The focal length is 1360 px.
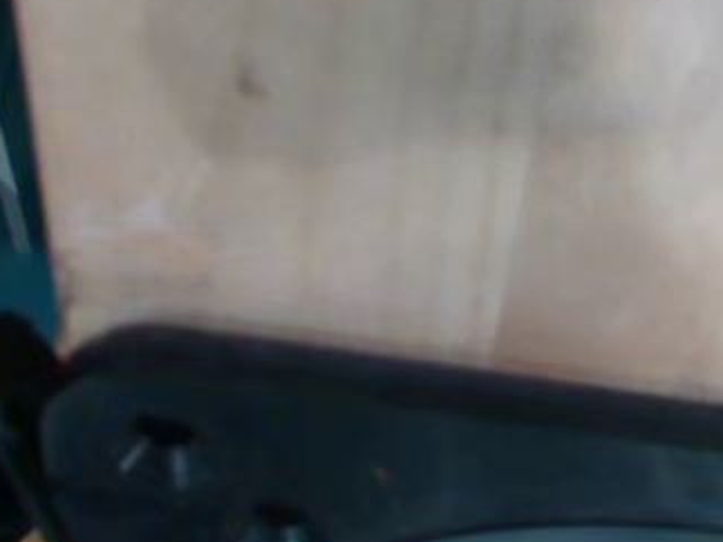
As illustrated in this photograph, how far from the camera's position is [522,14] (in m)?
0.11

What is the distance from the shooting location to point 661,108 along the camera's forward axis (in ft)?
0.37

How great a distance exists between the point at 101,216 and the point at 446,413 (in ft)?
0.12

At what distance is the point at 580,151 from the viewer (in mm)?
117

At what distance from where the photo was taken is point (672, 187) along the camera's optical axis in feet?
0.39

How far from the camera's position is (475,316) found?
5.21 inches

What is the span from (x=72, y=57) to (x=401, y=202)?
1.22 inches

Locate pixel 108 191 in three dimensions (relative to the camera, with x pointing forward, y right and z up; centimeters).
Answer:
(12.7, -2.3, 0.7)

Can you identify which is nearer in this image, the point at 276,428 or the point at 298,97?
the point at 298,97

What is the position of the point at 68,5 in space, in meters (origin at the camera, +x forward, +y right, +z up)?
(0.113, -0.024, 0.022)

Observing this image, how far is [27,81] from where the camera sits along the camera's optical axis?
12.0 cm

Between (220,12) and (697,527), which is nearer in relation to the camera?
(220,12)

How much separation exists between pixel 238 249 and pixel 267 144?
1.4 centimetres

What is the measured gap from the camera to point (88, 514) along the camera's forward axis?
0.499ft

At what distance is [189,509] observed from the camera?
150mm

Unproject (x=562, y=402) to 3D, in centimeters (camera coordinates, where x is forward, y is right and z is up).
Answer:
(13.5, 2.0, -1.3)

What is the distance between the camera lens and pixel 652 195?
0.12 metres

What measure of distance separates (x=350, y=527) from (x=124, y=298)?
1.39 inches

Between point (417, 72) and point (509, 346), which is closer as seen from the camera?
point (417, 72)

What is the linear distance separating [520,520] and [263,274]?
0.120ft
